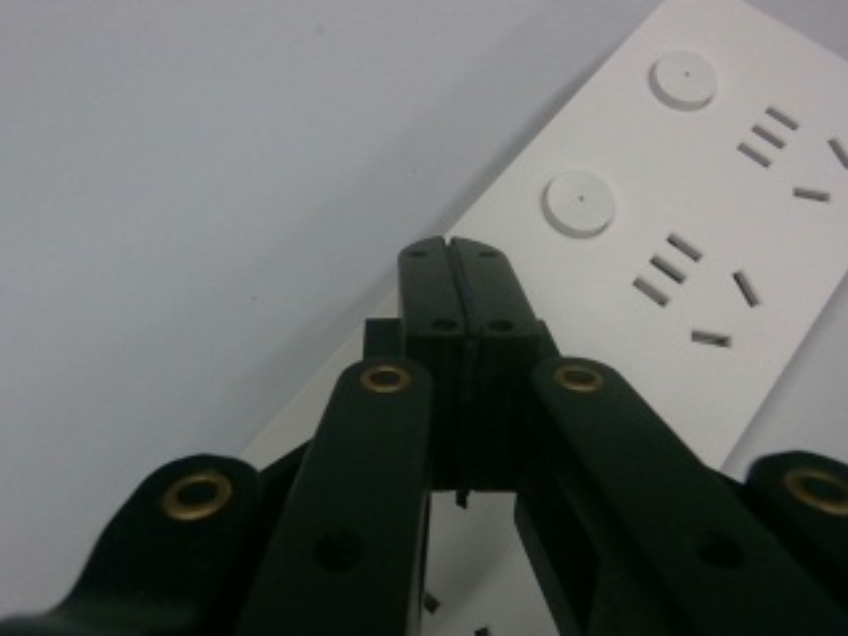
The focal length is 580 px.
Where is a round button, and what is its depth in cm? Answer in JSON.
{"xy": [682, 72], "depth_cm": 12.9}
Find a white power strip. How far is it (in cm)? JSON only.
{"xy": [679, 215], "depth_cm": 12.1}
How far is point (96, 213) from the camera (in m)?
0.152
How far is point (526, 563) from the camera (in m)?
0.099
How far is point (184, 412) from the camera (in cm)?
13.5
